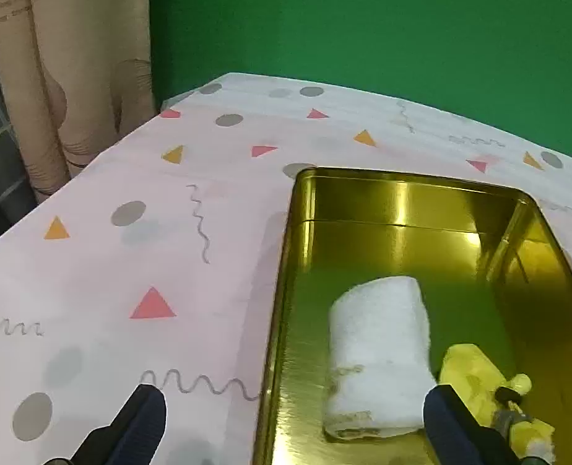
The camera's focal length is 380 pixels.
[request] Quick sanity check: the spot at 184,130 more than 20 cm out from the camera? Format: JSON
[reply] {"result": true}
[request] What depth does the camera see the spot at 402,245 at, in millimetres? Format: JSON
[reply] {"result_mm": 262}
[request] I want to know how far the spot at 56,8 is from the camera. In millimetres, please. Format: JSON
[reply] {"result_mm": 309}
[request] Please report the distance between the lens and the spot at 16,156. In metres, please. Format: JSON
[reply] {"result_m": 0.581}
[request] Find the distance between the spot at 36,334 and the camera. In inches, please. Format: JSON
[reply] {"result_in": 8.3}
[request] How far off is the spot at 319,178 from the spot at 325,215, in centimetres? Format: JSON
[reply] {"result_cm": 3.3}
